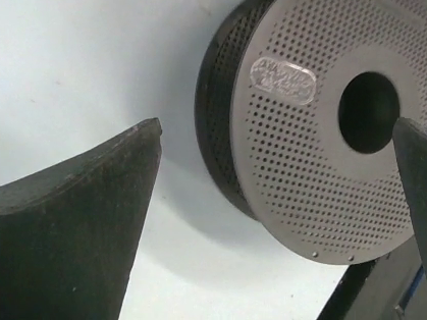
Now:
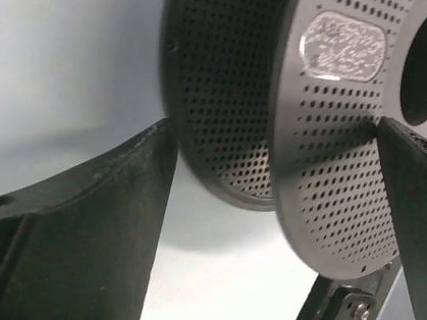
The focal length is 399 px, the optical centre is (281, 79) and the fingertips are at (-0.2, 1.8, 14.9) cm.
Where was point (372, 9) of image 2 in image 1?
[301, 60]
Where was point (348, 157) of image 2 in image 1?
[289, 150]
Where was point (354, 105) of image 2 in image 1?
[291, 116]
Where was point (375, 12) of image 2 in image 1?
[304, 63]
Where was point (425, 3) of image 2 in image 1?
[353, 65]
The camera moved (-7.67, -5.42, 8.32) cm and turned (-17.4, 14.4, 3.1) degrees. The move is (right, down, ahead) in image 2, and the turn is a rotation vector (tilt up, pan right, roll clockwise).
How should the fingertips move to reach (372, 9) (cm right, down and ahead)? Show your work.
In image 1: (301, 60)
Lens distortion: small
With the camera's turn undone = (301, 60) rotated by (17.4, -14.4, -3.1) degrees = (192, -68)
Disparity in x = 192 - 372 = -180 px
Pixels from centre = 192 - 281 = -89 px
Depth = (focal length × move right - pixels from centre × move ahead) / disparity = (399 × (-7.67) - (-89) × 8.32) / (-180) = (-3060.33 - (-740.48)) / (-180) = -2319.85 / (-180) = 12.9 cm
Right of the camera = (x - centre x) × depth / focal length = (372 - 281) × 12.9 / 399 = 2.9 cm
Down from the camera = (y - centre y) × depth / focal length = (9 - 79) × 12.9 / 399 = -2.3 cm
Offset = (right, down, depth) - fingertips = (2.9, -2.3, 12.9) - (-0.2, 1.8, 14.9) = (3.1, -4.1, -2.0) cm
Between the fingers? no
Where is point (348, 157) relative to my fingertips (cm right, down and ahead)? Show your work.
In image 1: (289, 150)
Lens distortion: small
With the camera's turn undone = (289, 150) rotated by (17.4, -14.4, -3.1) degrees = (187, 30)
Disparity in x = 187 - 348 = -161 px
Pixels from centre = 187 - 281 = -94 px
Depth = (focal length × move right - pixels from centre × move ahead) / disparity = (399 × (-7.67) - (-94) × 8.32) / (-161) = (-3060.33 - (-782.08)) / (-161) = -2278.25 / (-161) = 14.2 cm
Right of the camera = (x - centre x) × depth / focal length = (348 - 281) × 14.2 / 399 = 2.4 cm
Down from the camera = (y - centre y) × depth / focal length = (157 - 79) × 14.2 / 399 = 2.8 cm
Offset = (right, down, depth) - fingertips = (2.4, 2.8, 14.2) - (-0.2, 1.8, 14.9) = (2.6, 1.0, -0.7) cm
Between the fingers? maybe
